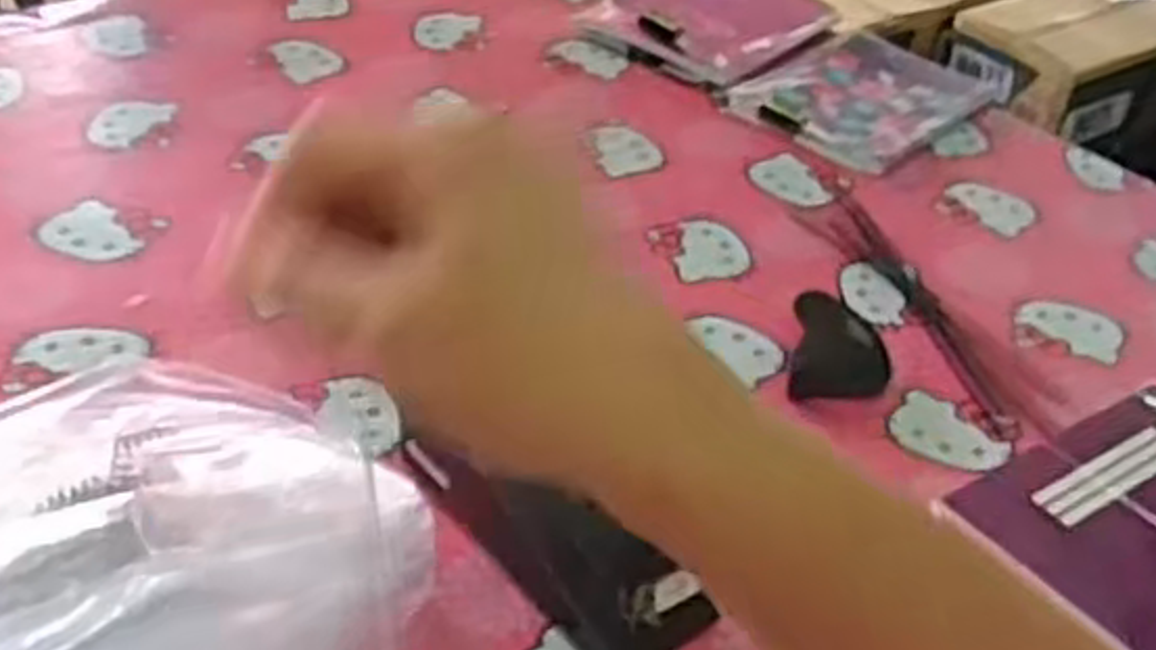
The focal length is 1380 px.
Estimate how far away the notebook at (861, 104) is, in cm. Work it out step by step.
Endpoints: (725, 102), (999, 94)
True span ~ 24.8 cm
Apparent span = sqrt((999 - 725)**2 + (102 - 94)**2) = 274 px
Depth = focal length * true span / apparent span = 1380 * 24.8 / 274 = 124.9 cm
